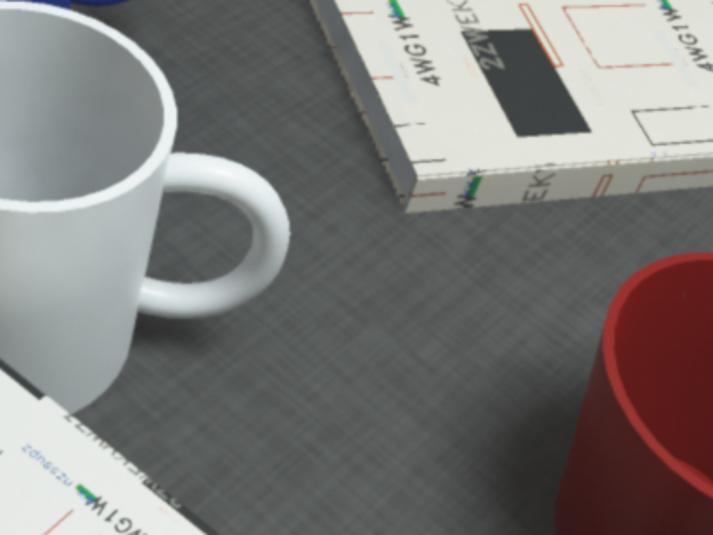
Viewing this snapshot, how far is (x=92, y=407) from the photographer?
0.430 m

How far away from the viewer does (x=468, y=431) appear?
0.456m

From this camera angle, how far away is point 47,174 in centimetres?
44.6

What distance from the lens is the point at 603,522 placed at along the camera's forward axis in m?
0.404

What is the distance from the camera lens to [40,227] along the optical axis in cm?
36.0

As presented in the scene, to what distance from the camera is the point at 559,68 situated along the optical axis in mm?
556

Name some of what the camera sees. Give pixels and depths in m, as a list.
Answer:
- book (582,51): 0.566 m

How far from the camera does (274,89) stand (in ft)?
1.762
